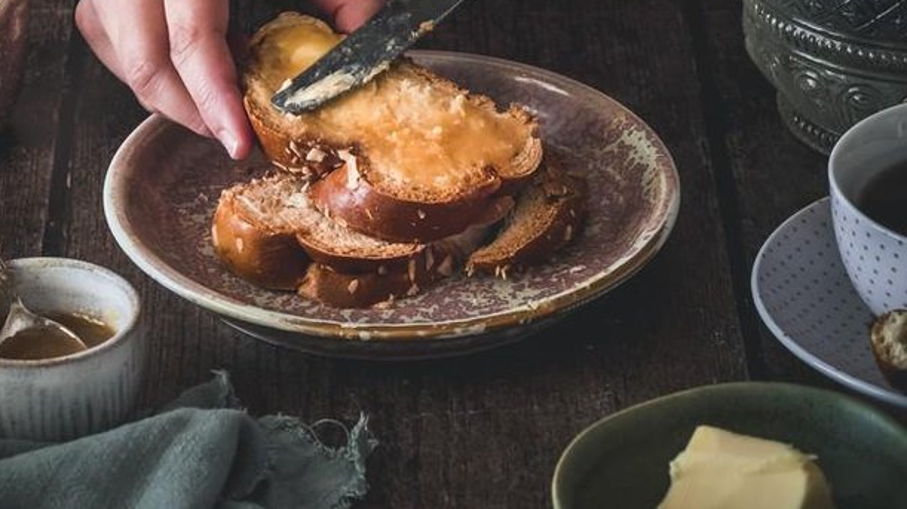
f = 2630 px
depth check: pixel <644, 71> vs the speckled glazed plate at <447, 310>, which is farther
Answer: Pixel <644, 71>.
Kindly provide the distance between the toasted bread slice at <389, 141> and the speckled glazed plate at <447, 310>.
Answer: About 7.2 cm.
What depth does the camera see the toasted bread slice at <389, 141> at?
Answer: About 96.8 cm.
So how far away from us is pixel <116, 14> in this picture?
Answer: About 102.2 cm.
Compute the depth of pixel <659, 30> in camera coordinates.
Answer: About 113.9 cm.
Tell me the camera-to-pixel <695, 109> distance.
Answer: About 108.2 cm.
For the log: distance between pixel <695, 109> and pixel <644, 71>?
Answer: About 3.6 cm.
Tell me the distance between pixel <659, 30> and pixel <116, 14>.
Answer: About 25.5 cm.
